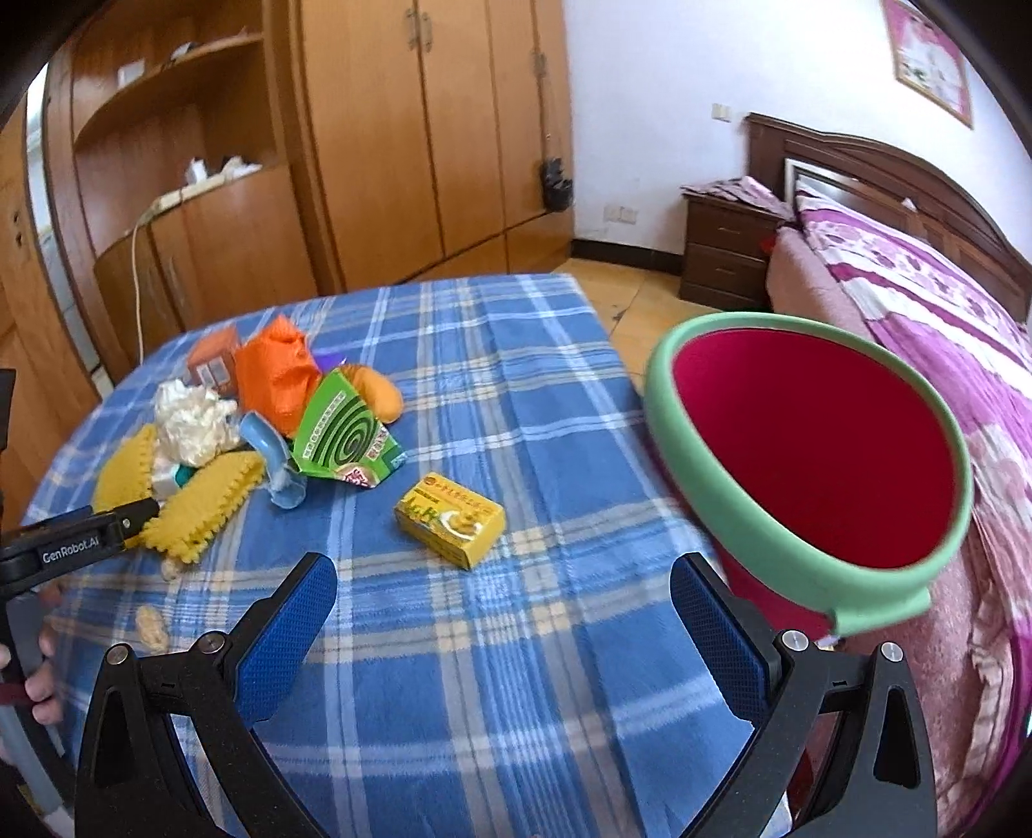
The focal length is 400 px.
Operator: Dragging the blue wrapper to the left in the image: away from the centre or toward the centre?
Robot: away from the centre
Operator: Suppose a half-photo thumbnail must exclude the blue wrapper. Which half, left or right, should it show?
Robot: right
